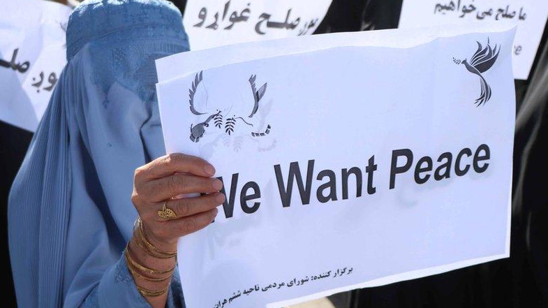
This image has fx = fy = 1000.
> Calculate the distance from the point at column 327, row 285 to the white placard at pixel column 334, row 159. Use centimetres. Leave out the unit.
15
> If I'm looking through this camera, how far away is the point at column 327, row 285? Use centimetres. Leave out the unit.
121
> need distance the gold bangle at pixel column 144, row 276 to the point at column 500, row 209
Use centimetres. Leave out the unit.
46
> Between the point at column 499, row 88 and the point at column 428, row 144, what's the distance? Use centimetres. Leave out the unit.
12
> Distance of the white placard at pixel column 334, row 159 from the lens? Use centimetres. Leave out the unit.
118
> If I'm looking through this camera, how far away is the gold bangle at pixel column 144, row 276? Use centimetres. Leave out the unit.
118
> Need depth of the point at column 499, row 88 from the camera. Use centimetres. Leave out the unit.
126
